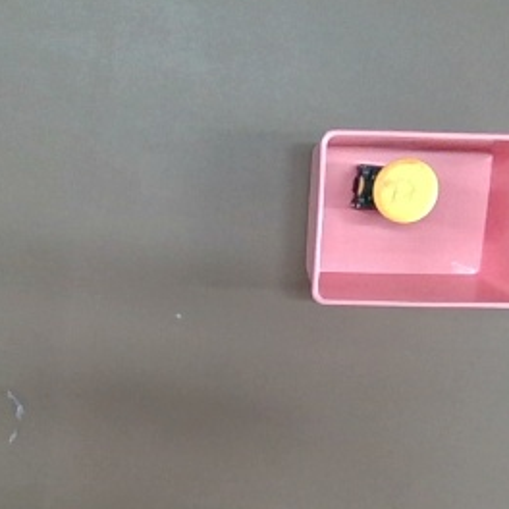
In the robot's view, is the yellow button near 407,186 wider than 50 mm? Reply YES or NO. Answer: NO
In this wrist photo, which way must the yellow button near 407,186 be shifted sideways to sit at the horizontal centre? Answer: left
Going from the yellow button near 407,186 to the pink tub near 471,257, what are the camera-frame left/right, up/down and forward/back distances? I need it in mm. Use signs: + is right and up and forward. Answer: [75, -35, 91]
